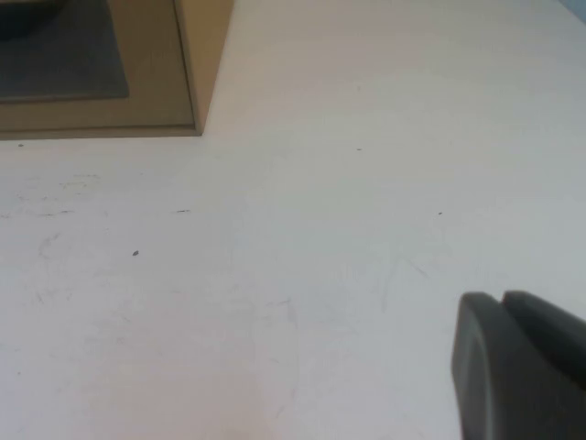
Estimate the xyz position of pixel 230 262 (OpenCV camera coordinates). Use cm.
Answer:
(-3.3, 2.2, 32.7)

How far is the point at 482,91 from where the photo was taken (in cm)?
46.6

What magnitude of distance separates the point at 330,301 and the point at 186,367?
83mm

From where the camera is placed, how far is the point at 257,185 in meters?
0.385

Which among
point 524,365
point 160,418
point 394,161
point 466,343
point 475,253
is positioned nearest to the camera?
point 524,365

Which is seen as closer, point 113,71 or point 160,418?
point 160,418

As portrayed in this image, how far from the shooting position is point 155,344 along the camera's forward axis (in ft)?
0.933

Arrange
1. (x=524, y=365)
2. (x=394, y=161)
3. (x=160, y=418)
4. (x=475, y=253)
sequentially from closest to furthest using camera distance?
1. (x=524, y=365)
2. (x=160, y=418)
3. (x=475, y=253)
4. (x=394, y=161)

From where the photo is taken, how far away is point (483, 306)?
0.104 m

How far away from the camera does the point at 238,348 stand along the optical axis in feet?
0.914

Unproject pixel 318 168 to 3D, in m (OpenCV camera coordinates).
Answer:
(0.023, -0.042, 0.396)

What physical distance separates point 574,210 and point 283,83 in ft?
0.880

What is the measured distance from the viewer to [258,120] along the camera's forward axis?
1.488ft

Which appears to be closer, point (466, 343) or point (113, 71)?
point (466, 343)

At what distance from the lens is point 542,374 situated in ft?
0.252

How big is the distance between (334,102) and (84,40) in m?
0.200

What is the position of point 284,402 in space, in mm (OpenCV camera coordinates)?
(-1, 81, 254)

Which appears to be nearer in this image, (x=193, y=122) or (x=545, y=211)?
(x=545, y=211)

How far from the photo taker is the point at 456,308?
0.290m

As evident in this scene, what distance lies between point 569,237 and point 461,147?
10.9cm

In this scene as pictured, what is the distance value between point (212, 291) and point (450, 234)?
14.6 cm

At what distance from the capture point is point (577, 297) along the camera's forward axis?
0.290 m

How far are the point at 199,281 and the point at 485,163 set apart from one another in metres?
0.215
